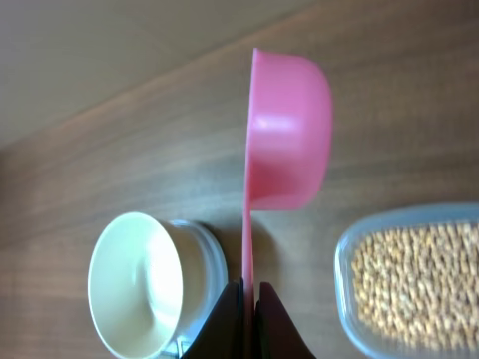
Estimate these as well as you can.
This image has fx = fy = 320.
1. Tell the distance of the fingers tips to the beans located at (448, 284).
23.3 centimetres
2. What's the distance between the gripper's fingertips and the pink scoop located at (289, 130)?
5.7 centimetres
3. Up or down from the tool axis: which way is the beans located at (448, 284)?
down
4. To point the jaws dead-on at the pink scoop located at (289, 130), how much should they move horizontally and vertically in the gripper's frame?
right: 1.4 centimetres / up: 4.0 centimetres
